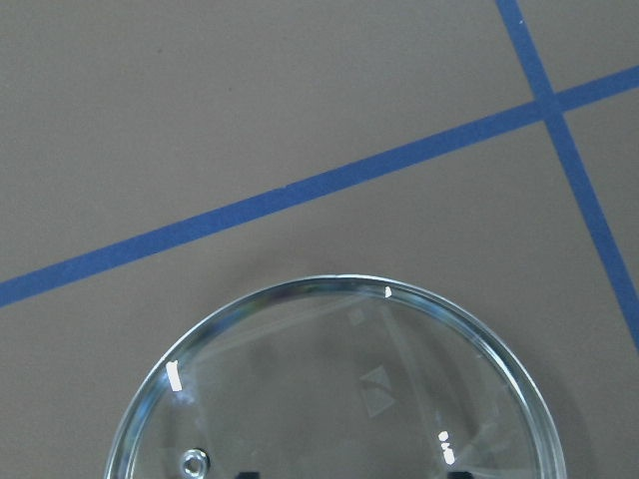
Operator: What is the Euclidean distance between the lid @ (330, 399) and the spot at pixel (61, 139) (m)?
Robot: 0.167 m
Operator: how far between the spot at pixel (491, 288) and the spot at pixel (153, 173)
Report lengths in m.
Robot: 0.163 m
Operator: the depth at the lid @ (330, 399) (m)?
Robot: 0.200 m
